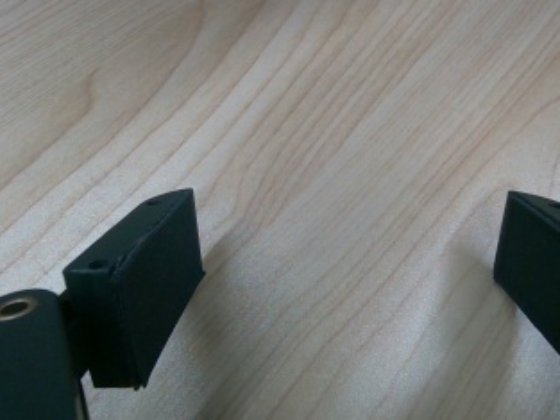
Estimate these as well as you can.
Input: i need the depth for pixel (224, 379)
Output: approximately 3.7 inches
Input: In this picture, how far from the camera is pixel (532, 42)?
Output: approximately 5.3 inches
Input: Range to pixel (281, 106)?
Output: approximately 5.0 inches
